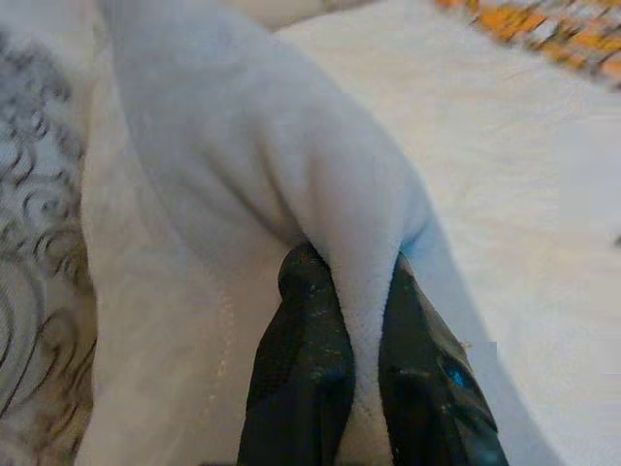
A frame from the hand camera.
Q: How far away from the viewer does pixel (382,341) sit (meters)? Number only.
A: 0.064
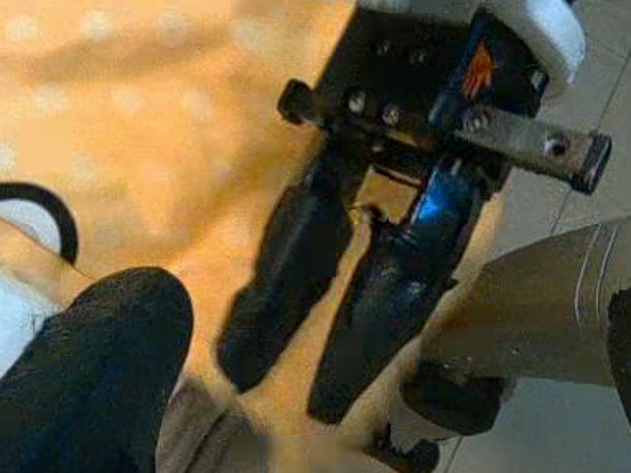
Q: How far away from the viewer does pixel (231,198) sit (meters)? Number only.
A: 0.256
